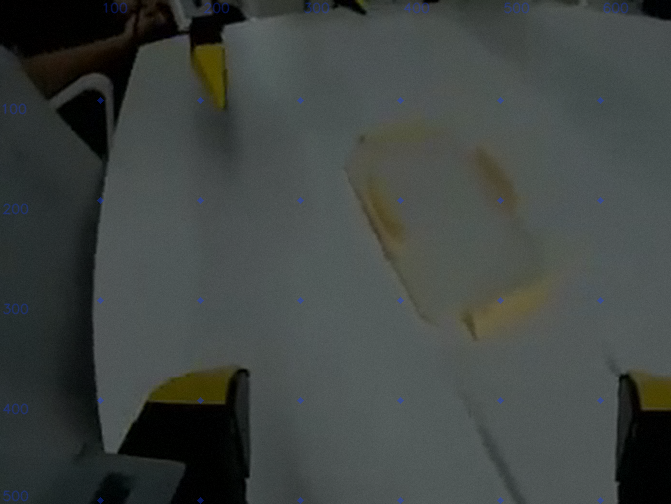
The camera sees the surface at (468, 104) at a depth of 0.39m.
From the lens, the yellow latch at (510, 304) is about 0.25m away.
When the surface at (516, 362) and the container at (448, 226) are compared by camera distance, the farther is the container at (448, 226).
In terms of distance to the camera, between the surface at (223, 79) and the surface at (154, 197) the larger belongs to the surface at (154, 197).
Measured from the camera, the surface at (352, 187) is 0.32m away.
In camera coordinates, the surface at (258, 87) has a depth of 0.41m.
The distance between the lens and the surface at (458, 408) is 0.22m.
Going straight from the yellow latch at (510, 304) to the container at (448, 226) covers 0.08m.
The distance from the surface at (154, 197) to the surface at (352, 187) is 0.17m.
